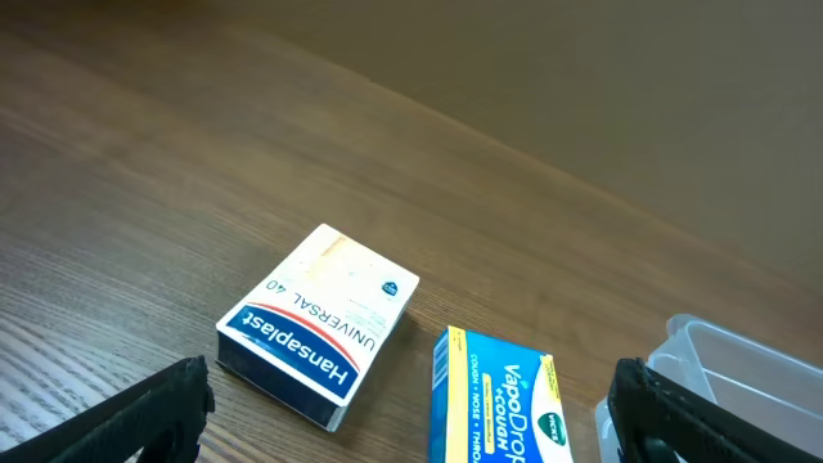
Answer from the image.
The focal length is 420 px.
The lateral move that lines the hand up with the white Hansaplast box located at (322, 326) is 5.0cm to the left.
The fingertips would come level with the white Hansaplast box after a forward move of 11.5cm.
